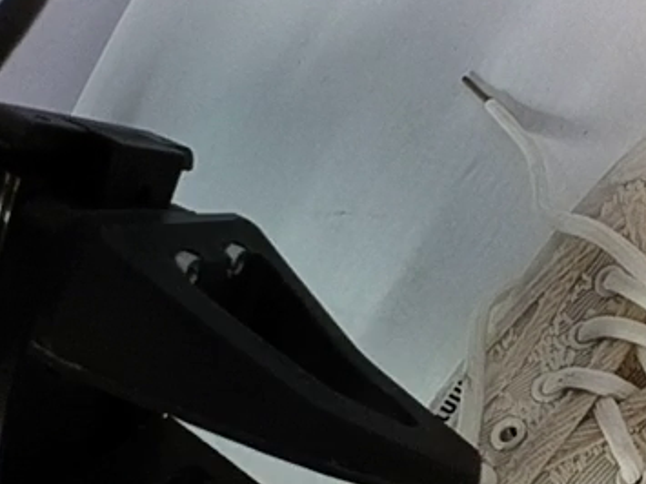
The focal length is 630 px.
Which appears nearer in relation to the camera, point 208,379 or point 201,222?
point 208,379

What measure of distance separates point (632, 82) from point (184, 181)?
267mm

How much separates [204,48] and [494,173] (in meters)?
0.244

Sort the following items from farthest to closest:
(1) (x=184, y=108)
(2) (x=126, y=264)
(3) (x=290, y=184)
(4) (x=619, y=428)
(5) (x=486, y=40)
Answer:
(1) (x=184, y=108) > (3) (x=290, y=184) > (5) (x=486, y=40) > (4) (x=619, y=428) > (2) (x=126, y=264)

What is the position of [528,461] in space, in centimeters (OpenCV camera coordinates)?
(4.6, 5.0, 13.1)

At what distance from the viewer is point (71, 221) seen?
0.096 metres

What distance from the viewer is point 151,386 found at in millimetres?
92

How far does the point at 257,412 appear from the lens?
0.307ft

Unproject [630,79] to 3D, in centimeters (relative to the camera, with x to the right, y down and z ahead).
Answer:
(11.0, -5.9, 20.2)

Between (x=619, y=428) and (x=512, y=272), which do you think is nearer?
(x=619, y=428)

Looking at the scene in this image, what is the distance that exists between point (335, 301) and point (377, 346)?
0.032 meters

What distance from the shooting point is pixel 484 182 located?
238 mm

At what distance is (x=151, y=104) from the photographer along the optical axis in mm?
437

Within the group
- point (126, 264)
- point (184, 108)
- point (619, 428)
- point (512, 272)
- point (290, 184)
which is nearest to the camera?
point (126, 264)

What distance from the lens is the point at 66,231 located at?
9.4 cm

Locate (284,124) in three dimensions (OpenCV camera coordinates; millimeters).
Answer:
(-20, -62, 328)

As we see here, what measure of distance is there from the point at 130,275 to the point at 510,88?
190 millimetres

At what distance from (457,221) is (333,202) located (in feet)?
0.225

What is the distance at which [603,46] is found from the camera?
0.212m

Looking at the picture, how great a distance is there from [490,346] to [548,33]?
0.447 feet

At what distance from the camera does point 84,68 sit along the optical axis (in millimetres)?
540

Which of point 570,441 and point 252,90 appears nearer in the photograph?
point 570,441

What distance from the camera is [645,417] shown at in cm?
12.8
